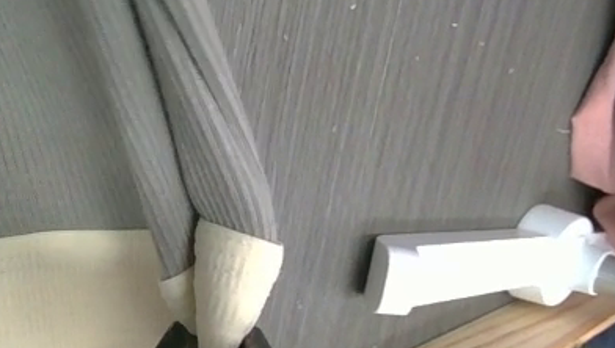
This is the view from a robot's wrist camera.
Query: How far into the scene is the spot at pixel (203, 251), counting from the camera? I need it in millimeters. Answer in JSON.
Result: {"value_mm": 131}
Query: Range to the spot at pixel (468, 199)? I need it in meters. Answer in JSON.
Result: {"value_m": 0.364}
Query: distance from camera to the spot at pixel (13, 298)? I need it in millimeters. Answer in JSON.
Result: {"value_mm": 161}
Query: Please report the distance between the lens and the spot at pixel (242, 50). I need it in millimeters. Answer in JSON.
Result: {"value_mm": 223}
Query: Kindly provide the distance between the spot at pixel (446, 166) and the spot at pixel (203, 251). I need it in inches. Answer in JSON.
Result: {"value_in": 8.9}
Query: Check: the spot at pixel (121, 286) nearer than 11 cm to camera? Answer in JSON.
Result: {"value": false}
